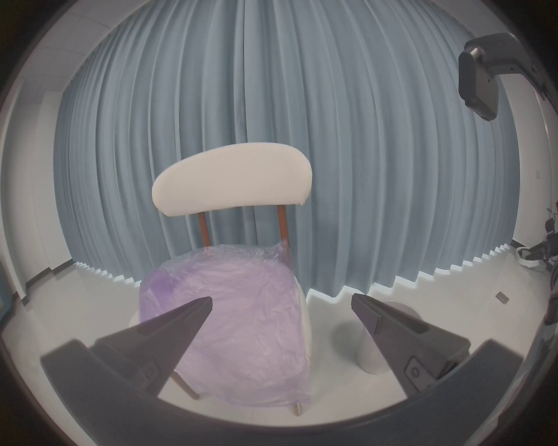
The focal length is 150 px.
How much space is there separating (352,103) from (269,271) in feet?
2.615

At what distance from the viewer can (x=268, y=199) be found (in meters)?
0.396

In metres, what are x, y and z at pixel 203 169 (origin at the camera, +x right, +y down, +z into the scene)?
(-0.207, -0.149, 0.377)

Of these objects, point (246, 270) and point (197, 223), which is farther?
point (197, 223)

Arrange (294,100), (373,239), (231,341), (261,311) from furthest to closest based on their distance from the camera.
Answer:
(373,239)
(294,100)
(261,311)
(231,341)

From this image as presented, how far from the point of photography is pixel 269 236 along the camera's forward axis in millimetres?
684

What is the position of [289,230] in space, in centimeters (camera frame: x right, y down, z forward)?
(5.0, 2.9, 68.9)

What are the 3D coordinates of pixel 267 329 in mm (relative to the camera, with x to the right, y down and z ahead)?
(-20, 184, 229)

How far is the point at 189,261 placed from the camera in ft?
1.275

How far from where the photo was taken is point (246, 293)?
320mm

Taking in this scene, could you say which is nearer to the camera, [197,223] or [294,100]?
[294,100]

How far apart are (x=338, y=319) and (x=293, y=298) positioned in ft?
1.839

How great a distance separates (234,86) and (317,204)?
64.6 cm

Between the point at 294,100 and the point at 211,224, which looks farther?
the point at 211,224

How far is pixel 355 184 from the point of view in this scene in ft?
2.212

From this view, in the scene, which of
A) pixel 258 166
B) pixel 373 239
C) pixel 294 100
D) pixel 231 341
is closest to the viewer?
pixel 231 341

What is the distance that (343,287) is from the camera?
87.5 cm

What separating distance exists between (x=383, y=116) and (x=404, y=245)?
2.351 feet

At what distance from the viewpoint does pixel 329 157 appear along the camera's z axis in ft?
1.964

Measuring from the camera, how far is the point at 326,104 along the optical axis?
525mm

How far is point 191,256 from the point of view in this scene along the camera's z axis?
0.406 meters

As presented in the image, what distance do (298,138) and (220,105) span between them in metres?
0.379

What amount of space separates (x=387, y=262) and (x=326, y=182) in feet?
1.902
